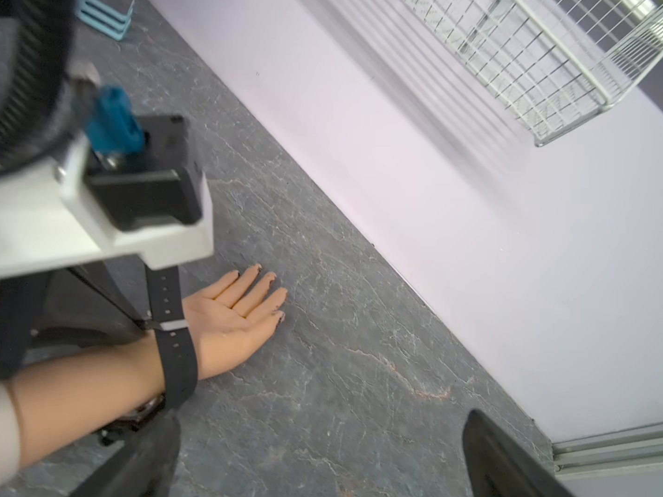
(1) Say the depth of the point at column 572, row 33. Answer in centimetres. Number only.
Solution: 35.0
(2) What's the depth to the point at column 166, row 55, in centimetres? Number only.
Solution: 47.3
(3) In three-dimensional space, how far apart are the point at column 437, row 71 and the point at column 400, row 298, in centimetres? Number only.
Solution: 30.1
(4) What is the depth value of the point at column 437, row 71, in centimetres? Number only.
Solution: 41.7
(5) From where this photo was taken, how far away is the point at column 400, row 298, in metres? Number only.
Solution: 0.497
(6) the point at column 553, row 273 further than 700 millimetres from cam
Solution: Nope.
